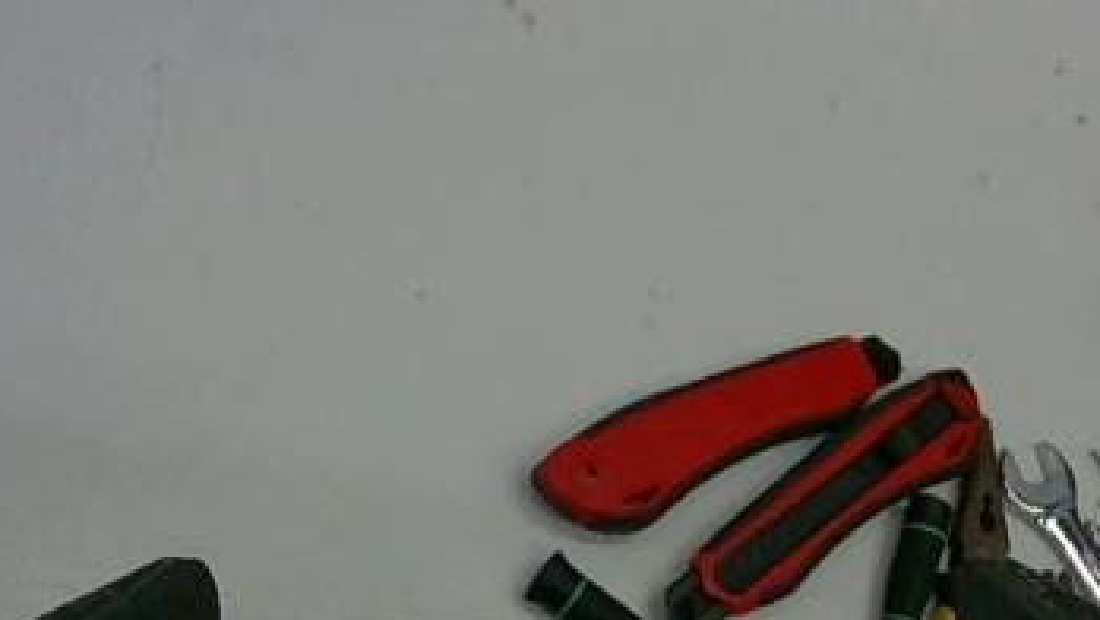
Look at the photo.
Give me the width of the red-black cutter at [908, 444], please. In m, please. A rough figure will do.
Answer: 0.03 m
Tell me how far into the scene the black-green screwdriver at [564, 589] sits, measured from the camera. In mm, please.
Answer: 397 mm
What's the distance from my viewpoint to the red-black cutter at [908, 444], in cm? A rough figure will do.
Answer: 45 cm
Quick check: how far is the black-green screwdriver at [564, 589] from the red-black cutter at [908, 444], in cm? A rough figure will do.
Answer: 14 cm
